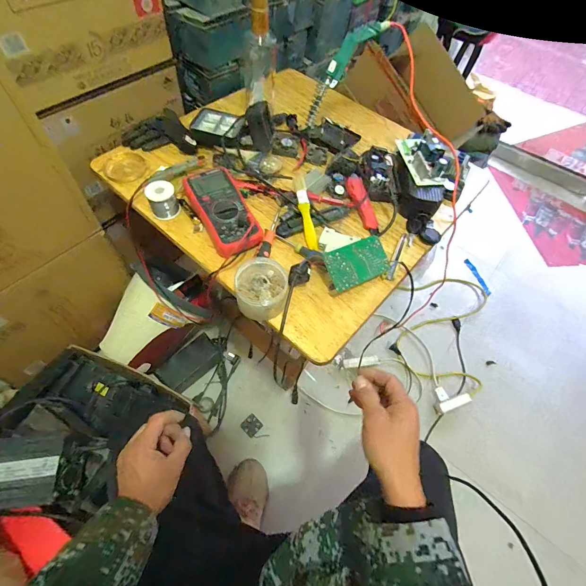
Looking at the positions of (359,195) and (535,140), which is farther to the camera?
(535,140)

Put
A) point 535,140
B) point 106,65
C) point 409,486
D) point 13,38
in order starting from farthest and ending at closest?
1. point 535,140
2. point 106,65
3. point 13,38
4. point 409,486

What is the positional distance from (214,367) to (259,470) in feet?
1.081

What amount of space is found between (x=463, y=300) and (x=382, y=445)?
1.016m

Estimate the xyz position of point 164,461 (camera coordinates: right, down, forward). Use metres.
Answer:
(-0.175, 0.228, 0.440)

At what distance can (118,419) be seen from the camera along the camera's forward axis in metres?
0.762

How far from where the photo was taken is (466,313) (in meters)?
1.192

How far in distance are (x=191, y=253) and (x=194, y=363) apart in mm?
505

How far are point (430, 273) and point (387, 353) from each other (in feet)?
1.363

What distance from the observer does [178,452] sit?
45.2 centimetres

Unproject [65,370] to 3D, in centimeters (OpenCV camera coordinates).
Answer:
(-57.1, 19.4, 81.2)

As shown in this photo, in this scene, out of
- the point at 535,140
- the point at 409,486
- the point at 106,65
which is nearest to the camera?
the point at 409,486

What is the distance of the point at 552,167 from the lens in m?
1.578

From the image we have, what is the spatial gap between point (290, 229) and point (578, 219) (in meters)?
1.617

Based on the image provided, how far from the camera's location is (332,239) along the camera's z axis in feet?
2.008

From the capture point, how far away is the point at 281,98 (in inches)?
33.37

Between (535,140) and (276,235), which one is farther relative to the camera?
(535,140)

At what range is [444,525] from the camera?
34.2 centimetres

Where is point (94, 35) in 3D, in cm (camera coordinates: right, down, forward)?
(-39.4, -51.3, 64.4)

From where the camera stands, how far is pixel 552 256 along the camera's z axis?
4.540ft

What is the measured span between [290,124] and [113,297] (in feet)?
2.168

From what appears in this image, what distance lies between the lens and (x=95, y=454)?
0.620 meters

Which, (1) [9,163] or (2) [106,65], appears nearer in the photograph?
(1) [9,163]
